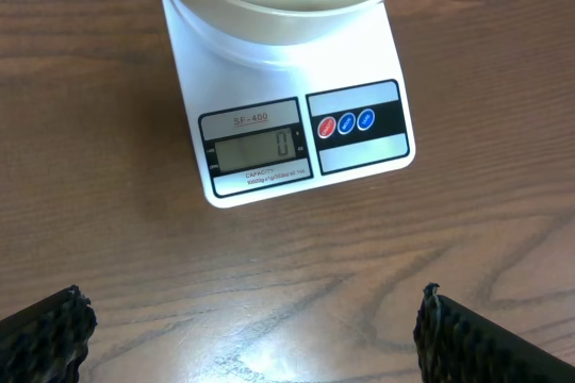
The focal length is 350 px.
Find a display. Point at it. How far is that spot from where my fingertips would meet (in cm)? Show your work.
Where the fingertips would meet: at (253, 314), depth: about 9.5 cm
Display: at (258, 149), depth: about 22.6 cm
Forward = object depth - fingertip depth = 22.6 - 9.5 = 13.1 cm
Right of the fingertips: about 0.2 cm
Down from the fingertips: about -6.1 cm
Straight-line distance = sqrt(forward^2 + right^2 + down^2) = sqrt(13.1^2 + 0.2^2 + (-6.1)^2) = 14.5 cm
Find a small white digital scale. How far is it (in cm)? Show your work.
Position in the image: (298, 113)
Edge pixels: (186, 106), (397, 60)
Span in the image = sqrt((397 - 186)^2 + (106 - 60)^2) = 216 px
Real span: about 14.9 cm
Distance from the camera = focal length * real span / span in the image = 350 * 14.9 / 216 = 24.1 cm
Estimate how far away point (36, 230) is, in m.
0.22
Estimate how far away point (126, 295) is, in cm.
22.7
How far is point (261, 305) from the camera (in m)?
0.24
